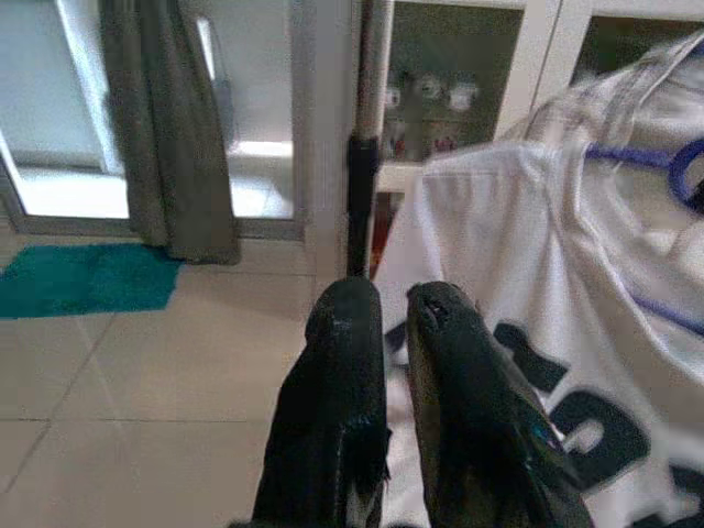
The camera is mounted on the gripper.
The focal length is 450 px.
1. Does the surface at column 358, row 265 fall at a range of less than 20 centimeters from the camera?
no
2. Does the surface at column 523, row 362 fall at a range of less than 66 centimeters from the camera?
yes
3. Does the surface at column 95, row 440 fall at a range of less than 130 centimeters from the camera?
yes
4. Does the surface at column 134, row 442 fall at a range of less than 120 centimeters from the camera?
yes
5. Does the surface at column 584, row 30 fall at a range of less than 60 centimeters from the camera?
no
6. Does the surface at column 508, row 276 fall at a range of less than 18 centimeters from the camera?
no
